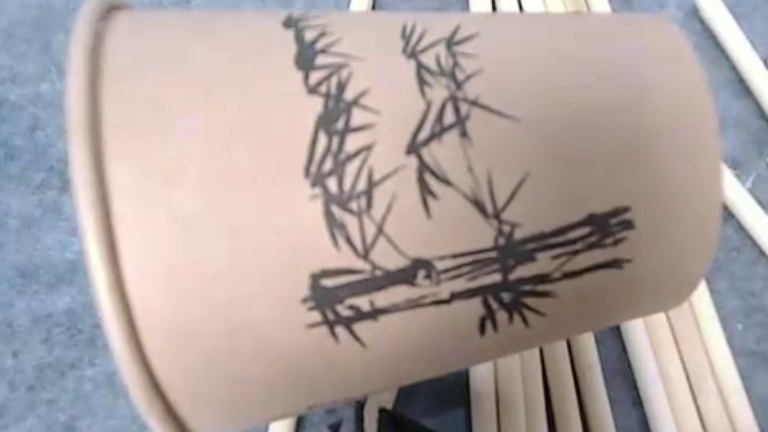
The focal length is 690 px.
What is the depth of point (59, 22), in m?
0.17
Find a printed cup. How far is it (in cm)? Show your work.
Pixel: (391, 202)
Edges: (81, 223), (715, 243)
Span in the image = sqrt((715 - 81)^2 + (243 - 223)^2) = 634 px
Real span: about 7.8 cm
Distance = focal length * real span / span in the image = 690 * 7.8 / 634 = 8.5 cm
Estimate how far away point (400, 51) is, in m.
0.08
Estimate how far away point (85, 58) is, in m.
0.07
